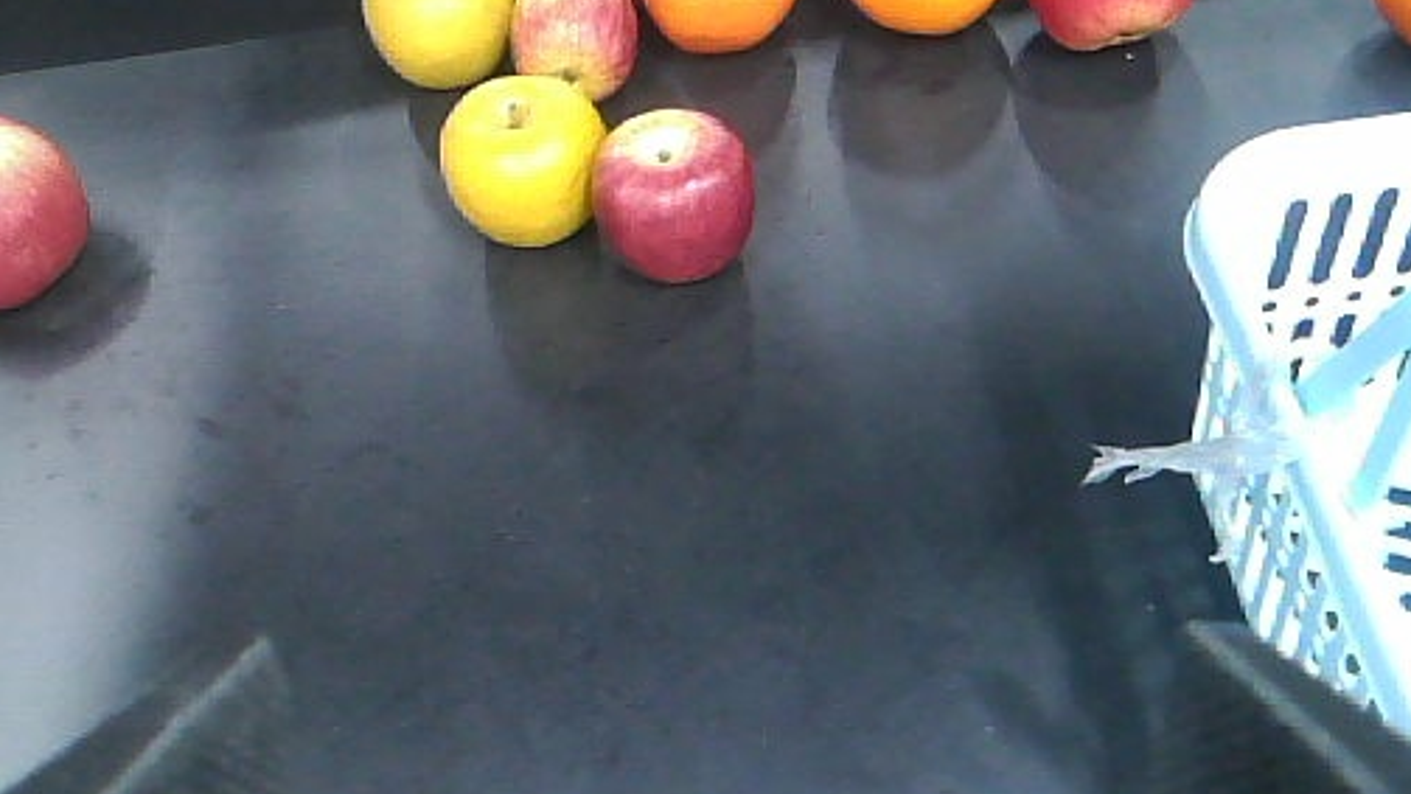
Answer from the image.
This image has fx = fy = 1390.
How wide is the dark red apple at pixel (669, 169) where the fingers would close on it? Use a full sentence.
Answer:
The dark red apple at pixel (669, 169) is approximately 71 millimeters in width.
Quick one: depth of the dark red apple at pixel (669, 169)? Use a full sentence.
Answer:
The scene depth at the dark red apple at pixel (669, 169) is 613 millimeters.
